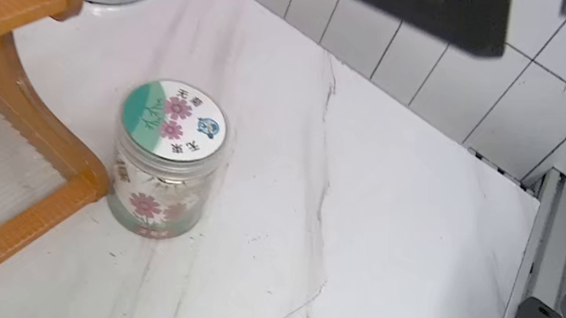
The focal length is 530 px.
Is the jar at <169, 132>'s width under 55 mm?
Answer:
No
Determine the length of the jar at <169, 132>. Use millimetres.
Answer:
About 109 mm
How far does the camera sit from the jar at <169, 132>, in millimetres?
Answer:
About 363 mm
